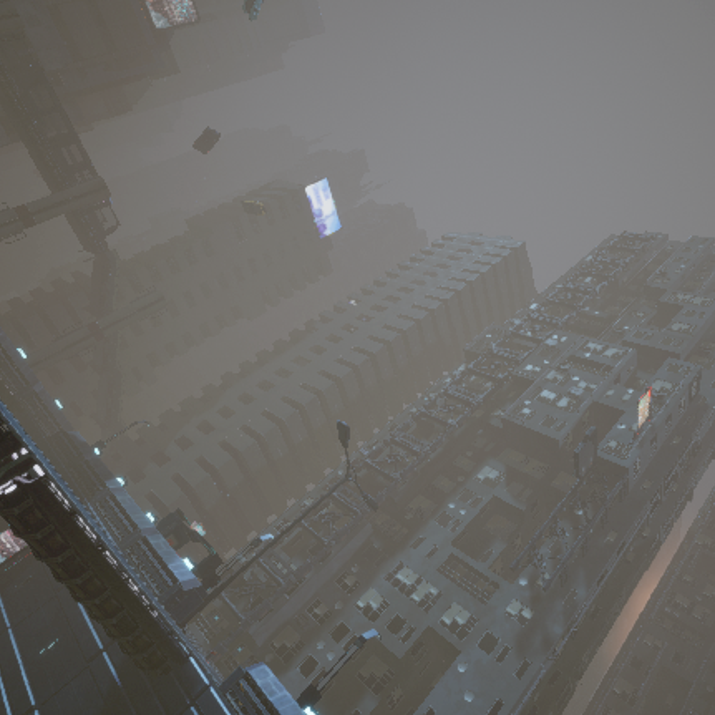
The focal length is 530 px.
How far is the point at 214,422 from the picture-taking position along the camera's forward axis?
66661 millimetres

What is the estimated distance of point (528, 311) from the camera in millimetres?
68259

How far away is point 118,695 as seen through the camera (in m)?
25.1

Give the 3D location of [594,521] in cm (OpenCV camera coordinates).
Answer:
(1760, 1207, 3836)

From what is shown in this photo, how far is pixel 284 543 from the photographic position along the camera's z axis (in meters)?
48.1

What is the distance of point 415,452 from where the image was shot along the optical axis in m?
49.1

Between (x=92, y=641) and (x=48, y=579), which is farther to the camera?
(x=48, y=579)

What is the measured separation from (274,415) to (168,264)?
3256 cm

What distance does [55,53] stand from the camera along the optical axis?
6245cm

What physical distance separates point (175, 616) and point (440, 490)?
2517cm

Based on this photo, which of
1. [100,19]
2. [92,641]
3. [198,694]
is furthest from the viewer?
[100,19]

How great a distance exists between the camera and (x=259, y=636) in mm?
40408

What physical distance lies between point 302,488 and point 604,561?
127 ft

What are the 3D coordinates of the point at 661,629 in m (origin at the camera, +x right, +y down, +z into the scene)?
(32.85, 29.25, 55.96)

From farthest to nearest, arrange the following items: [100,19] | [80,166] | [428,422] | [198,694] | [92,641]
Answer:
1. [100,19]
2. [80,166]
3. [428,422]
4. [92,641]
5. [198,694]

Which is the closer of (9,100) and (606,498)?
(606,498)

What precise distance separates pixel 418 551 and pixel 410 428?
14.9m

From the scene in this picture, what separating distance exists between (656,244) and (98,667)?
75856mm

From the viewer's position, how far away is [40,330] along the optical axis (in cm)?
7169

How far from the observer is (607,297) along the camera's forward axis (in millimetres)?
66031

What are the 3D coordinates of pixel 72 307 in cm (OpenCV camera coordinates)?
(-3771, -676, 7368)

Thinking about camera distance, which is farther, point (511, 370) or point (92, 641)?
point (511, 370)

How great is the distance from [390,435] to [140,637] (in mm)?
31179
